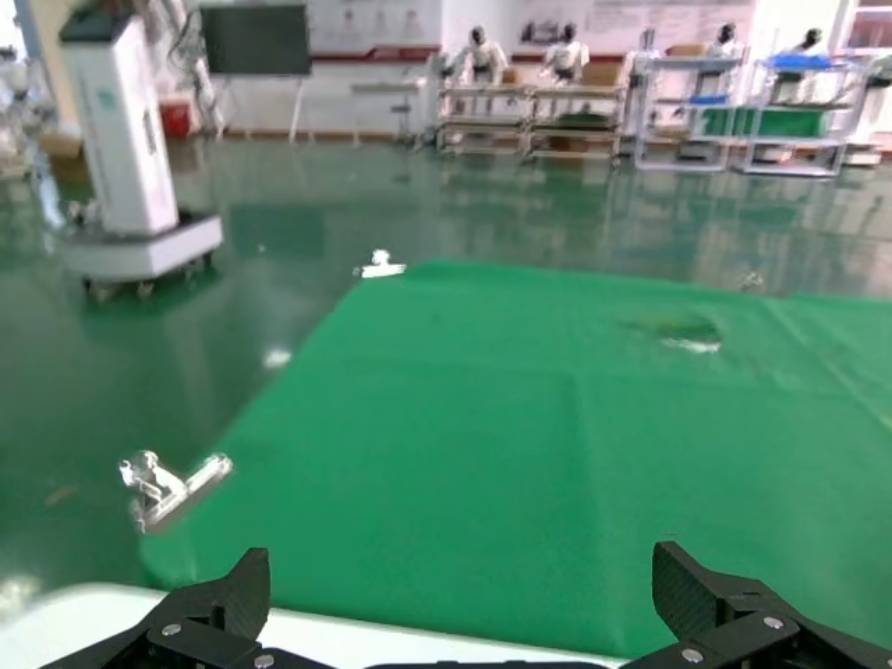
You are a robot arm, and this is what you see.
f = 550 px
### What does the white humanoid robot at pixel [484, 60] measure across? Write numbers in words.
Four hundred thirty-seven millimetres

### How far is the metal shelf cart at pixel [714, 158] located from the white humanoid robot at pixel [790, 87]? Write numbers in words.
Eight hundred eight millimetres

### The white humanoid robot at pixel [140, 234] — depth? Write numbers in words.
Two thousand four hundred fifty-one millimetres

